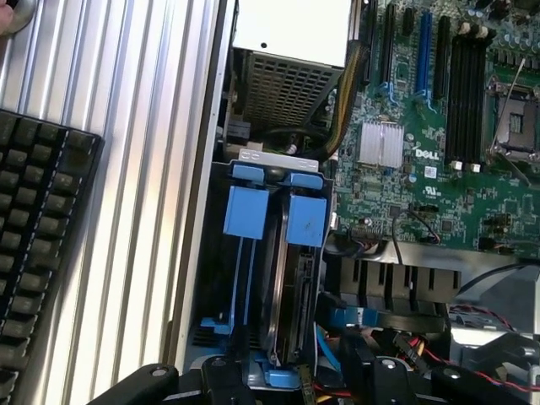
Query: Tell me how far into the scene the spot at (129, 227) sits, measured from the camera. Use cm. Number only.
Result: 32.0
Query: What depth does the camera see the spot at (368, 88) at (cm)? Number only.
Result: 33.7
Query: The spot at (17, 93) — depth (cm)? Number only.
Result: 31.3
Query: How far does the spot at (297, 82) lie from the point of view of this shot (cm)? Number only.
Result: 20.0
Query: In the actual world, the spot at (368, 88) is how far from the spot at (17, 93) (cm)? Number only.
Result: 34.3
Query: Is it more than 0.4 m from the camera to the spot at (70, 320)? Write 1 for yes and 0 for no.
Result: 0
